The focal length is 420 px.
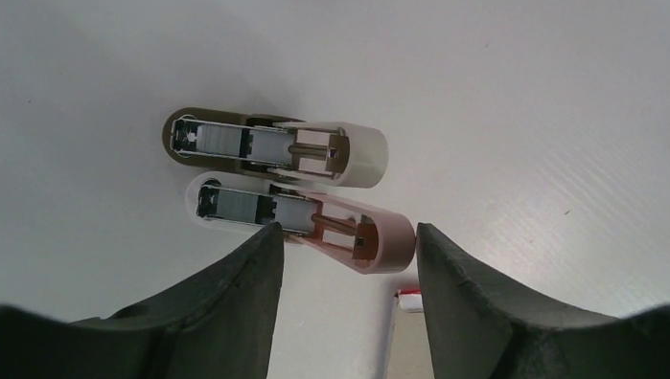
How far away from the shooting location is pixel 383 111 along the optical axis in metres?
0.202

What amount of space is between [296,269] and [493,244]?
0.330 ft

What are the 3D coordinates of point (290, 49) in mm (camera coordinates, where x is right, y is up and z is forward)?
(-21, 68, 199)

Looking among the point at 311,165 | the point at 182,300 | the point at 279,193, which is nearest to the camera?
the point at 182,300

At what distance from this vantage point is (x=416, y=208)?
20.6cm

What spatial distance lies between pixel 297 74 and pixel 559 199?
0.483 feet

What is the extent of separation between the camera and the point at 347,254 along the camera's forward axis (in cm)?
15.1

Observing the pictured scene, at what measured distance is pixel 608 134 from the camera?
20.6 cm

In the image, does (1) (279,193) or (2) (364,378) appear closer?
(1) (279,193)

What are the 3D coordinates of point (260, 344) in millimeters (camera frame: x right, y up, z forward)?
(-19, -40, 109)

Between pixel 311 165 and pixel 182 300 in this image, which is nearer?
pixel 182 300

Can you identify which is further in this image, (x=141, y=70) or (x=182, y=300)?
(x=141, y=70)

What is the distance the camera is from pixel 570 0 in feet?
0.660

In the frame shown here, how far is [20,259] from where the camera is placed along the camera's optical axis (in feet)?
0.665

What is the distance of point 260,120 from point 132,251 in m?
0.091

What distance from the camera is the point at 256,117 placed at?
0.602ft

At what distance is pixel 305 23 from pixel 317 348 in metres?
0.161

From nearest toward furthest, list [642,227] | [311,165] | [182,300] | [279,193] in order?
[182,300] → [311,165] → [279,193] → [642,227]

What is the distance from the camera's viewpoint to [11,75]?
0.197m

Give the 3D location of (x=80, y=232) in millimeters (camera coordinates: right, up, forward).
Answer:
(-121, -20, 202)

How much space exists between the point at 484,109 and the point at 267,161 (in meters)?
0.110

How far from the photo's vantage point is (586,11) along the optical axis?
202mm

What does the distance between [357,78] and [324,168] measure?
0.070 m
